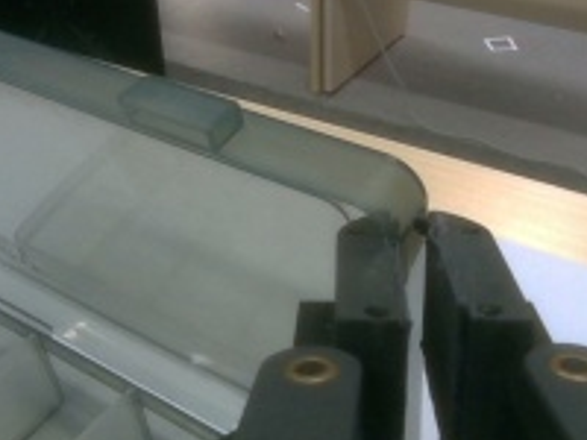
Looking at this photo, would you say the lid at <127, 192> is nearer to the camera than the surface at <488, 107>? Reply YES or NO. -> YES.
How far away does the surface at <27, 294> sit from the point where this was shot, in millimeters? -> It's 262 millimeters away.
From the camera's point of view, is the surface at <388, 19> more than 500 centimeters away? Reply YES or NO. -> NO.
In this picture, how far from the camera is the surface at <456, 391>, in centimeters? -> I'd say 7.6 centimeters.
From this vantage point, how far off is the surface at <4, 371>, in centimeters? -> Close to 23.9 centimeters.
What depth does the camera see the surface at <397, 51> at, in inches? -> Roughly 79.8 inches.
